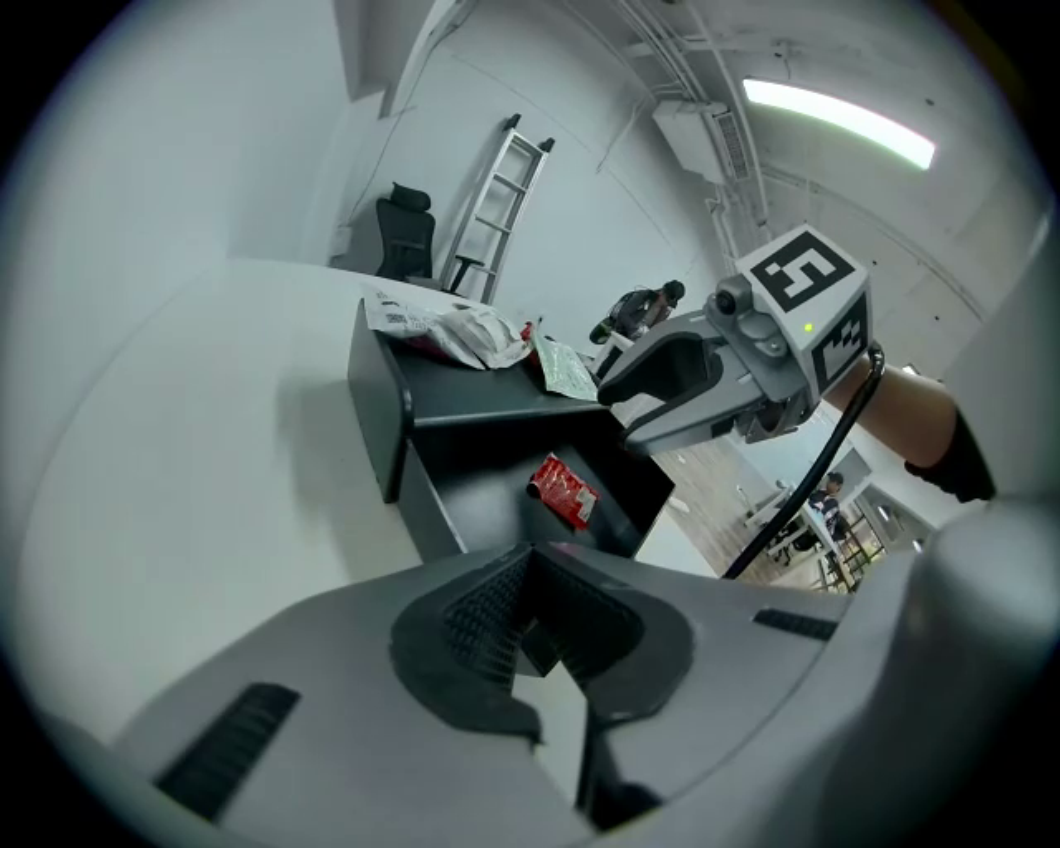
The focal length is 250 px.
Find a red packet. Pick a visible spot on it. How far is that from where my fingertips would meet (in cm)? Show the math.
Where the fingertips would meet: pixel (548, 537), depth ≈ 11.0 cm
Red packet: pixel (563, 489), depth ≈ 22.9 cm
Ahead = object depth − fingertip depth = 22.9 − 11.0 = 11.9 cm
Right of the fingertips ≈ 2.2 cm
Down from the fingertips ≈ 1.0 cm
Distance = √(ahead² + right² + down²) = √(11.9² + 2.2² + 1.0²) = 12.1 cm
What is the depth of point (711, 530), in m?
2.153
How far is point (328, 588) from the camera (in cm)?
9.8
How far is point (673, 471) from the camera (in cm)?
256.6
